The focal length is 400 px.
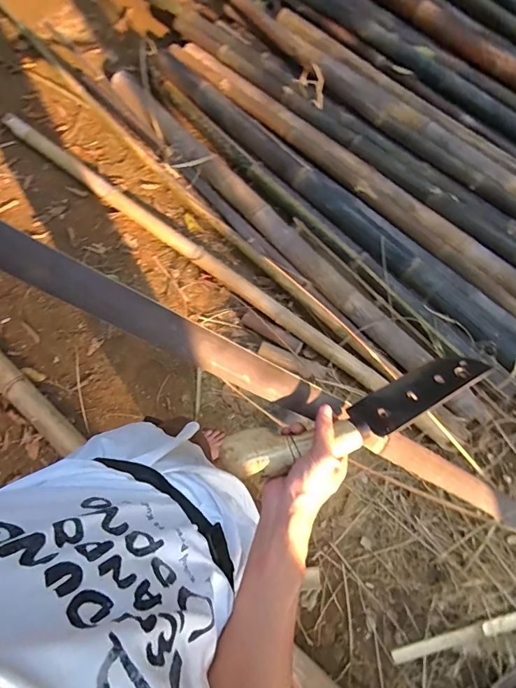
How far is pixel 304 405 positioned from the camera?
48.0 centimetres

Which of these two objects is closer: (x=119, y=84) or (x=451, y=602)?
(x=451, y=602)

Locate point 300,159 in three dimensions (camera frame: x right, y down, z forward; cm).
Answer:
(18.1, -79.0, 169.5)

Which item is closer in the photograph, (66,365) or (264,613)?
(264,613)

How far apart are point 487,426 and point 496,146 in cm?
114.2

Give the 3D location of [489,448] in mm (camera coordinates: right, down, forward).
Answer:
(821, 371, 1404)

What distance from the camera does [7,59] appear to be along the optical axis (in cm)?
189.8

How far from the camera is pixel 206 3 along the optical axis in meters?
1.902

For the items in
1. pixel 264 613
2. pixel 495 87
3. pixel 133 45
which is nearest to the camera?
pixel 264 613

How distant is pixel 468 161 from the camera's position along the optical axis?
5.213 feet

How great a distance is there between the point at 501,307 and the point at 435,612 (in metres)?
1.082

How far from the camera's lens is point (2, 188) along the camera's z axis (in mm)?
1678

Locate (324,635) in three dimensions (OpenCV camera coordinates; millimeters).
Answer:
(216, 946, 1281)

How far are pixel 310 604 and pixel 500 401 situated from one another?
0.939 meters

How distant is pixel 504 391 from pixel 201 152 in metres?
1.511

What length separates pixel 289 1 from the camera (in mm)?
1733

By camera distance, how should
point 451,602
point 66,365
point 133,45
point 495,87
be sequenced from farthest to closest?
point 133,45
point 495,87
point 66,365
point 451,602

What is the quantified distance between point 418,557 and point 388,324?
796 mm

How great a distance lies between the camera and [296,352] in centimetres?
146.8

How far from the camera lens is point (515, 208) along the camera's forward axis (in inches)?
61.58

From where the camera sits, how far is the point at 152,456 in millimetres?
481

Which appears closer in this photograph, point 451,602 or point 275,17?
point 451,602

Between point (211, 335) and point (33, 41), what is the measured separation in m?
2.204
